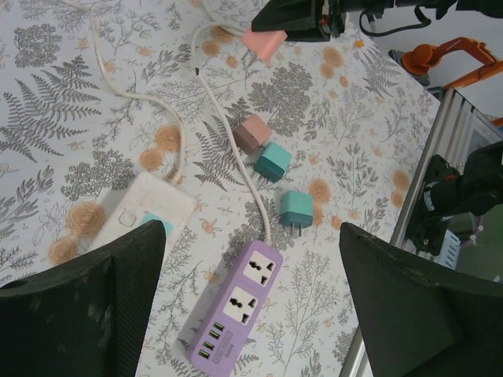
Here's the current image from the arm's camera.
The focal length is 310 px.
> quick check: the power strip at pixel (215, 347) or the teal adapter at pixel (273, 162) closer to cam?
It's the power strip.
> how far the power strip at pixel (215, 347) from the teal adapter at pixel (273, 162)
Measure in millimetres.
Approximately 244 millimetres.
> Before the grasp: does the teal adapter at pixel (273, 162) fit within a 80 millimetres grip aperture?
Yes.
